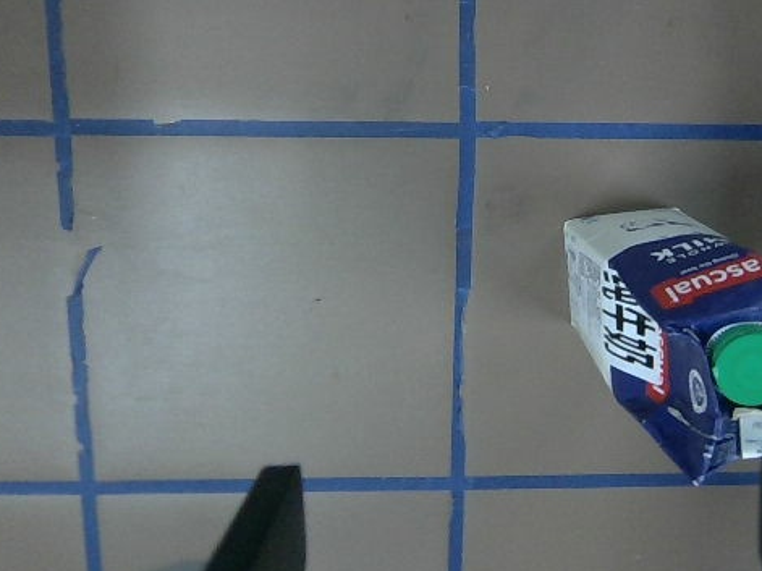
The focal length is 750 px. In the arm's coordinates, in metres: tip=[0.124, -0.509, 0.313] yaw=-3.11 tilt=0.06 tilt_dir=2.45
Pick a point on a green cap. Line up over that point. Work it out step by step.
Green cap: pixel (756, 366)
Going straight down, the gripper lands at: (469, 230)
Gap right in the picture ≈ 0.105 m
Gap up in the picture ≈ -0.024 m
Picture right, in the arm's axes = (cos(yaw), sin(yaw)) = (cos(-3.11), sin(-3.11)) = (-1.000, -0.032)
Picture up, in the arm's axes = (-sin(yaw), cos(yaw)) = (0.032, -1.000)
Move = gap right × picture right + gap up × picture up = 0.105 × (-1.000, -0.032) + (-0.024) × (0.032, -1.000) = (-0.106, 0.021) m
Goal = tip + move = (0.124, -0.509) + (-0.106, 0.021) = (0.018, -0.488) m
Distance to move = √((-0.106)² + 0.021²) = 0.108 m
Lined up to begin with (within 0.02 m)? 0.108 ≥ 0.02, so no
